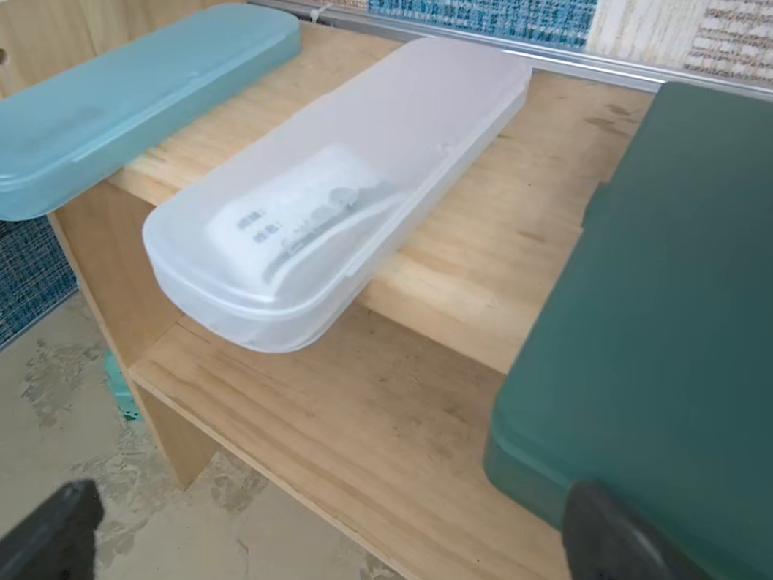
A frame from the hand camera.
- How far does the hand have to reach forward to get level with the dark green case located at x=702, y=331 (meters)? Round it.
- 0.04 m
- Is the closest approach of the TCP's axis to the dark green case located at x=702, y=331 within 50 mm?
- no
